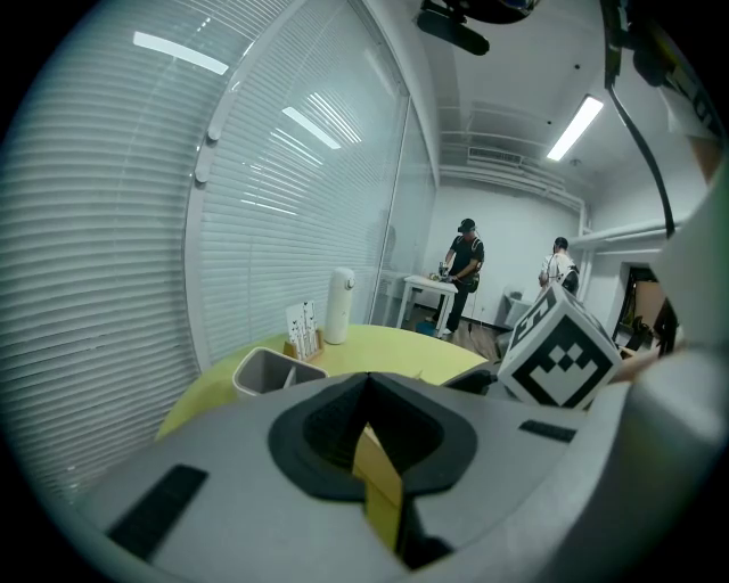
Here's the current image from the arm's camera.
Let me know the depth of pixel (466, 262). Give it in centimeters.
211.6 cm.

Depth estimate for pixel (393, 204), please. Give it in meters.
1.136 m.

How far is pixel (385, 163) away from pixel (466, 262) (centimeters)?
177.9 cm.

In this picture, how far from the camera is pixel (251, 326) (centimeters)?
47.6 cm.

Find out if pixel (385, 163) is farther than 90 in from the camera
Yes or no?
No.

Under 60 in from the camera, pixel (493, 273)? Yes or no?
No.

